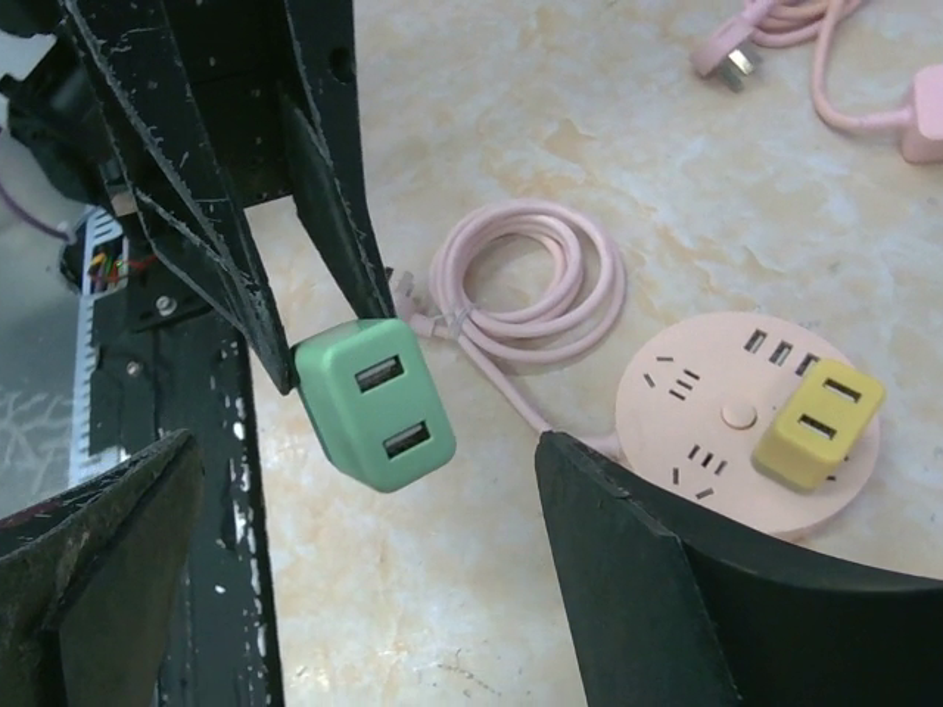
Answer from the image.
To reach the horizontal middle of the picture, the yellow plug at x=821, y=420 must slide left.
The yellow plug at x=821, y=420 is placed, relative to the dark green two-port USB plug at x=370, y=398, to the right in this shot.
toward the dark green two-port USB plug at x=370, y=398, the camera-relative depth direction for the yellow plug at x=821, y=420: closer
